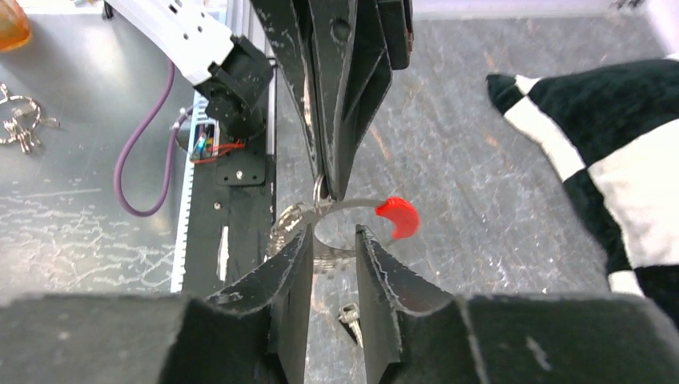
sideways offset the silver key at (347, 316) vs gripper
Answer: 1.4 centimeters to the right
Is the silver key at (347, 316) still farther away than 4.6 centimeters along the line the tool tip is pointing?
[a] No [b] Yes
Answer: [b] Yes
